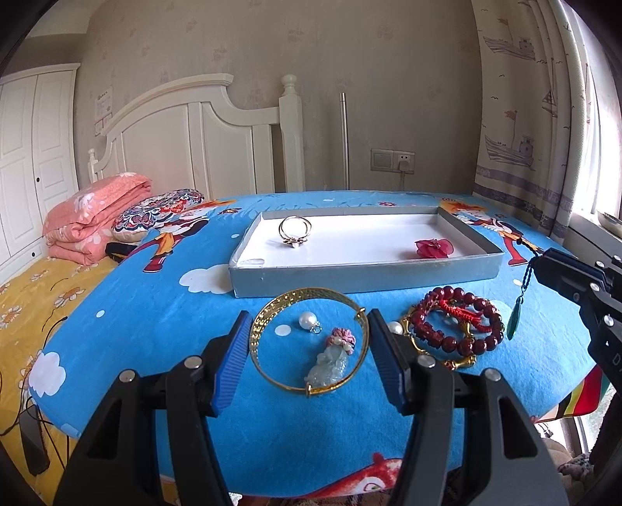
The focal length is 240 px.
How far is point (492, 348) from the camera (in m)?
0.126
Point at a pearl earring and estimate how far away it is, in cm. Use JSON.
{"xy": [307, 320], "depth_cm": 17.5}
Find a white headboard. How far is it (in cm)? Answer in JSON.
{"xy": [182, 134], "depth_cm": 88.8}
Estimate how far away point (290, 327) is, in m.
0.183
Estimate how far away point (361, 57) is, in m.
0.671
